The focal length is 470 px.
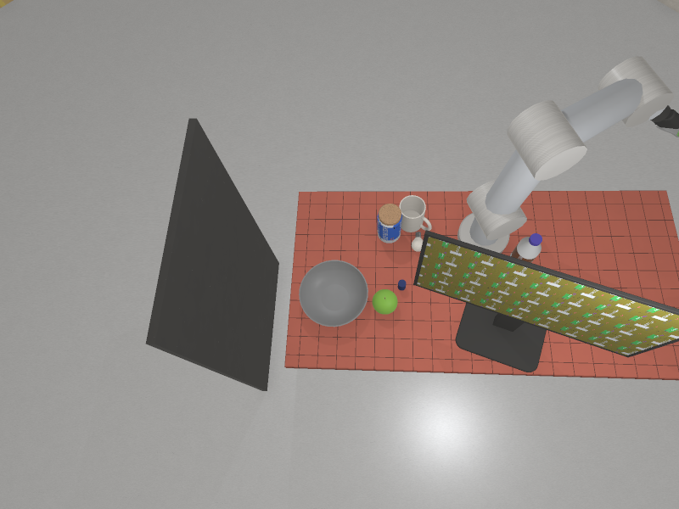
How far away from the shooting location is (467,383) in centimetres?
188.5

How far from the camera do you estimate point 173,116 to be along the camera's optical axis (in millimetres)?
2501

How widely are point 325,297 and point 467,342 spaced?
1.346 feet

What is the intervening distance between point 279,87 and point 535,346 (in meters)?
1.911

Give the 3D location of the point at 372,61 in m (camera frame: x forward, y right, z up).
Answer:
(2.532, 0.178, 1.049)

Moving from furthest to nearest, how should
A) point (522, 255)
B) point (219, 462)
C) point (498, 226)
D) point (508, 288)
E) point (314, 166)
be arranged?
point (314, 166) > point (219, 462) > point (522, 255) > point (498, 226) > point (508, 288)

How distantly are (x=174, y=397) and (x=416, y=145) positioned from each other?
1.609 m

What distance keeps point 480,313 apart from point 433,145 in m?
1.243

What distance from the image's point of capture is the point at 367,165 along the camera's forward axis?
229.6cm

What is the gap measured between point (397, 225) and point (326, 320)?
33.0cm

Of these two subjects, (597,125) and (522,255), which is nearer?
(597,125)

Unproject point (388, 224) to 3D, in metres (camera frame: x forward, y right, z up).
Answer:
(1.272, 0.133, 0.082)

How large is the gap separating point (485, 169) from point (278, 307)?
1175 millimetres

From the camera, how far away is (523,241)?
47.97 inches

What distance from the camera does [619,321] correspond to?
36.02 inches

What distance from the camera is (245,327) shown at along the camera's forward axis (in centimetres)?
161.7

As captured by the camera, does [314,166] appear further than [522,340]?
Yes

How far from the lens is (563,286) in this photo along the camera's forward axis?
868 mm

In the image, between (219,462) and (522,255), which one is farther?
(219,462)

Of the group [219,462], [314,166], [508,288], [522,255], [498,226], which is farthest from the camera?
[314,166]

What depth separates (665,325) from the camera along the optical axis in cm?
85.5

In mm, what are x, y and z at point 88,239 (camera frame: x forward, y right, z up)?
(2266, -1220, 72)

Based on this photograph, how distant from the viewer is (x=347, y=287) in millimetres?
1347
